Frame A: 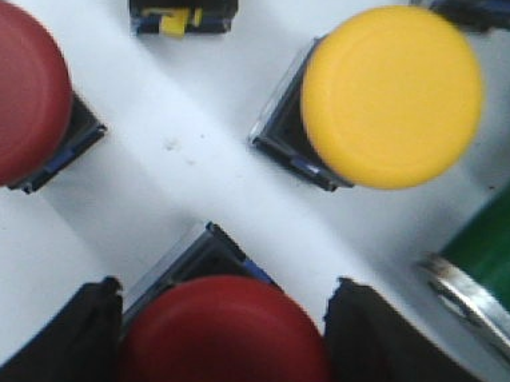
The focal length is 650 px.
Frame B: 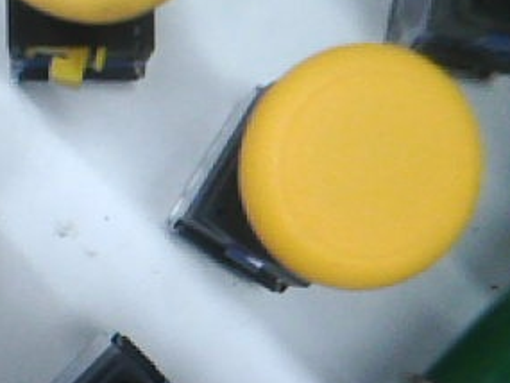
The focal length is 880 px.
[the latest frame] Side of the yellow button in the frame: right.
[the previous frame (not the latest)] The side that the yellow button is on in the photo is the right.
